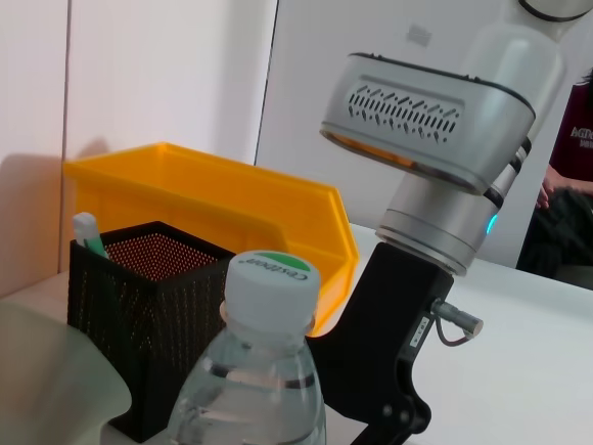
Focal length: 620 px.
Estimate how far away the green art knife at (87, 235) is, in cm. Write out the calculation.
True size ~ 2.4 cm
Endpoints: (80, 212), (93, 251)
Size in pixels = sqrt((93 - 80)**2 + (251 - 212)**2) = 41 px
Depth = focal length * true size / size in pixels = 620 * 2.4 / 41 = 36.3 cm
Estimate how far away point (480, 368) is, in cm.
54.8
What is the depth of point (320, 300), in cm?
47.8
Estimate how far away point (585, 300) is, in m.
0.760
